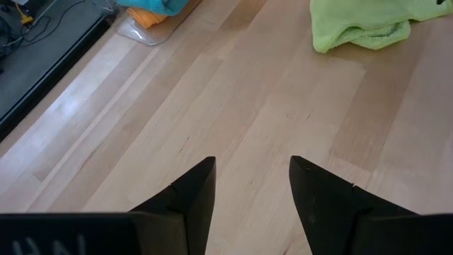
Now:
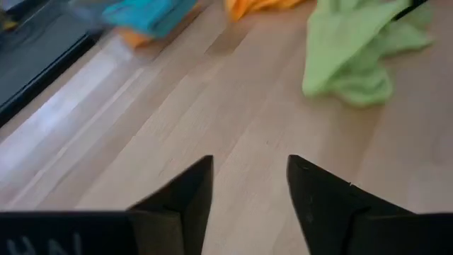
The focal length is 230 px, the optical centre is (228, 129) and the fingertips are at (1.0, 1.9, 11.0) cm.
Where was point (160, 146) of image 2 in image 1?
[176, 127]
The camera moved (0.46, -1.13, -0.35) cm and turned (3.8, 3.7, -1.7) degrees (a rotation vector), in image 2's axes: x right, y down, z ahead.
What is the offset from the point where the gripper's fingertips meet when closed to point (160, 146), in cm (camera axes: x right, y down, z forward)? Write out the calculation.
Match in image 1: (176, 127)
Lens distortion: small
With the camera's turn undone = (176, 127) rotated by (-3.8, -3.7, 1.7) degrees = (160, 141)
Parallax in y = 141 - 146 = -5 px, too small to triangulate
Depth ≈ 31.5 cm
Right of the camera = (x - centre x) × depth / focal length = (160 - 228) × 31.5 / 230 = -9.3 cm
Down from the camera = (y - centre y) × depth / focal length = (146 - 129) × 31.5 / 230 = 2.3 cm
From the fingertips = (right, down, depth) - fingertips = (-9.3, 2.3, 31.5) - (1.0, 1.9, 11.0) = (-10.3, 0.4, 20.5) cm
Would the fingertips close on that exact spot? no
